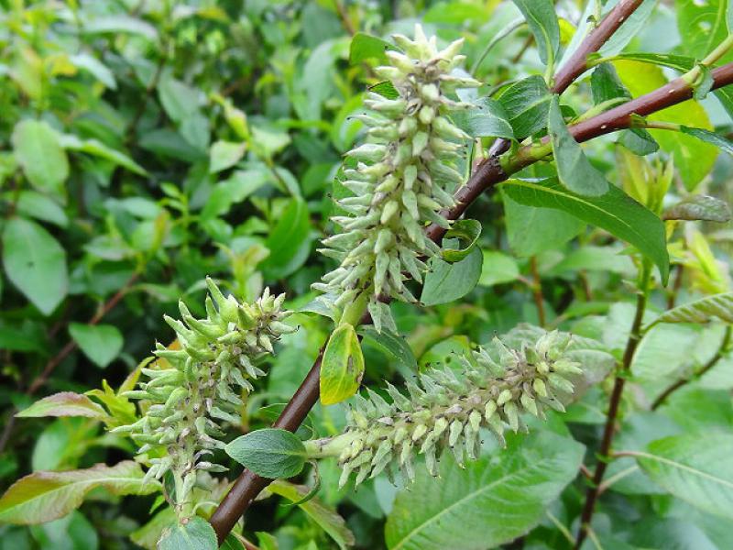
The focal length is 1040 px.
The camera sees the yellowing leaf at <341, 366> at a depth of 19.8cm.
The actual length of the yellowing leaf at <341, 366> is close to 1.5cm.
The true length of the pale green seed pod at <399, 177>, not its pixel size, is 5.2cm.
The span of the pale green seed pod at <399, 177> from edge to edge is 1.9cm.
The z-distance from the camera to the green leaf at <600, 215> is 21.2cm.
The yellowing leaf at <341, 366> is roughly 0.8cm across.
